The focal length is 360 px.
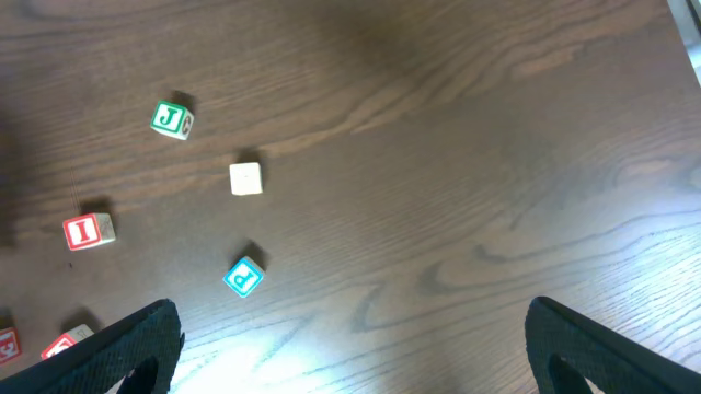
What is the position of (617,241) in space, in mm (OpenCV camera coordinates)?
(360, 61, 469)

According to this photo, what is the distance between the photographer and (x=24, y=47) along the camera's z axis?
1.254 feet

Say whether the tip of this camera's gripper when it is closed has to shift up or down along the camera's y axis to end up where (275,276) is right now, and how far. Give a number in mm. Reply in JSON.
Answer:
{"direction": "down", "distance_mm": 57}

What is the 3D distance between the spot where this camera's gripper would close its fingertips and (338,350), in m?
0.34

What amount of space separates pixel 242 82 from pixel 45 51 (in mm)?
211

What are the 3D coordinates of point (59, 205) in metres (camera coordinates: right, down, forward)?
(-0.307, 0.011, 0.376)

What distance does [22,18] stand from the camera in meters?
0.38

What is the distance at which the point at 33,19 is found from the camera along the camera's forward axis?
0.39 meters

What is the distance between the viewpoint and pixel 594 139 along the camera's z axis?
1.556 feet

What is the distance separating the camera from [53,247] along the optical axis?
0.37 m

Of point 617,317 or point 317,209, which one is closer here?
point 317,209

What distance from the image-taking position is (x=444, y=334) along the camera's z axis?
426 millimetres

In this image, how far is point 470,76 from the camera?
455 millimetres

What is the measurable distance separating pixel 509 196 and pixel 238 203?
33.4 cm

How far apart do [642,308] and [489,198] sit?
0.26 metres

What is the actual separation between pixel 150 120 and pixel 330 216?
228 millimetres

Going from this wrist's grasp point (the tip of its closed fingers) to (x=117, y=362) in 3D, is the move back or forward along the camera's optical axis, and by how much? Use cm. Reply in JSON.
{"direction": "back", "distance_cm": 2.3}

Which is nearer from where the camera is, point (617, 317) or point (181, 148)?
point (181, 148)

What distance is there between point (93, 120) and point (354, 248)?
323mm

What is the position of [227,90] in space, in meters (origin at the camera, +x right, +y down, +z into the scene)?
(-0.139, -0.121, 0.410)

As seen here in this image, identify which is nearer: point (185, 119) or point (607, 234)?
point (185, 119)

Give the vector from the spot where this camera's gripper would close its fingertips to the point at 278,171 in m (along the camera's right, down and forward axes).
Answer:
(-0.079, -0.063, 0.317)

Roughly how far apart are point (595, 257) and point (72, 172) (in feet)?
2.09

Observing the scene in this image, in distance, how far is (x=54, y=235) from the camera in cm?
37.3

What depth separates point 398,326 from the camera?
41.9 cm

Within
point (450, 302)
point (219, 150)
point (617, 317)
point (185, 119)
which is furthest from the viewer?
point (617, 317)

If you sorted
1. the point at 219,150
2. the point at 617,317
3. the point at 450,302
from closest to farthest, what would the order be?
the point at 219,150 < the point at 450,302 < the point at 617,317
